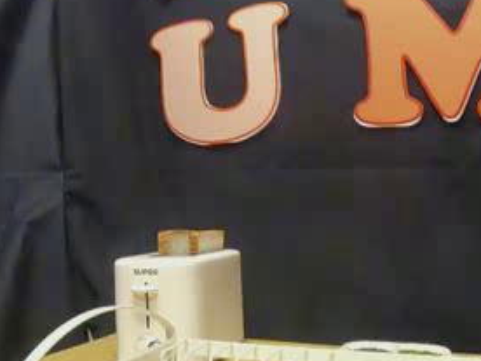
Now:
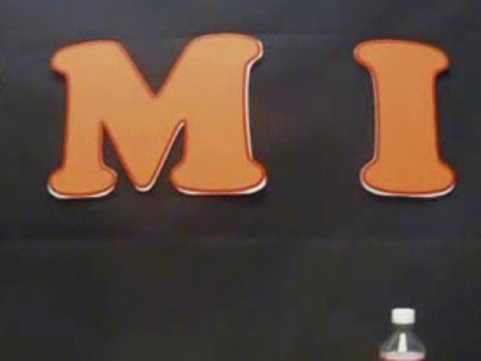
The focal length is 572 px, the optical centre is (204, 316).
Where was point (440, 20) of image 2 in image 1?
out of view
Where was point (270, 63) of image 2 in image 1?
out of view
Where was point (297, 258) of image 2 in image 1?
out of view
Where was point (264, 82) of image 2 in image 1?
out of view
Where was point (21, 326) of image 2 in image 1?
[327, 256]
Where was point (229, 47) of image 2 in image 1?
out of view
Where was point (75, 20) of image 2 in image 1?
out of view
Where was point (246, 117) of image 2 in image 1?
out of view
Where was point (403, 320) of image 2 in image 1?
out of view
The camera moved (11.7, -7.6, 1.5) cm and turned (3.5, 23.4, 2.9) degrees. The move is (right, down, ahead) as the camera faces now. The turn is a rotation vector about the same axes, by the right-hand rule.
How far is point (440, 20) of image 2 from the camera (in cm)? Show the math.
Same point in image 1: out of view, so can't triangulate
Estimated depth ≈ 79.3 cm
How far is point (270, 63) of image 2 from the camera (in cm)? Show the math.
Same point in image 1: out of view, so can't triangulate
Estimated depth ≈ 83.3 cm
